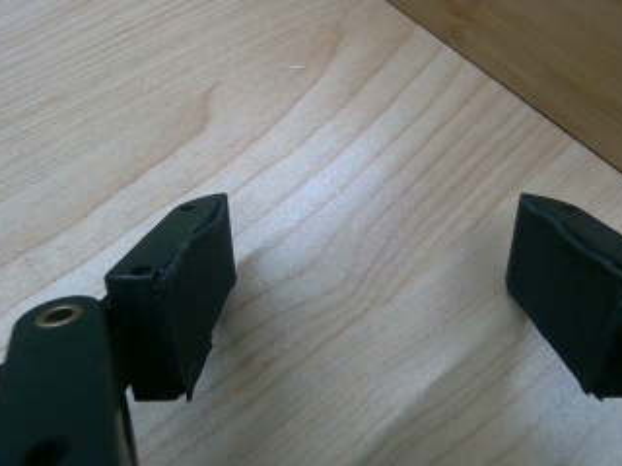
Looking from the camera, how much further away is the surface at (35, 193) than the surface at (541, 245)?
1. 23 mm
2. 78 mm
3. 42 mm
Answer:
3
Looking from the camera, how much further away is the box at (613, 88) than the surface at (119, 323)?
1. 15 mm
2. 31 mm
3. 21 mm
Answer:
2
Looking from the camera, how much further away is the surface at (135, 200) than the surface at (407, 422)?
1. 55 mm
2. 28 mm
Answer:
2
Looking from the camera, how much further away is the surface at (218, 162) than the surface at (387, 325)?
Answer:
23 mm
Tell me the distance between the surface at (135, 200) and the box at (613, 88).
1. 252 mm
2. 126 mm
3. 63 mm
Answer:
2
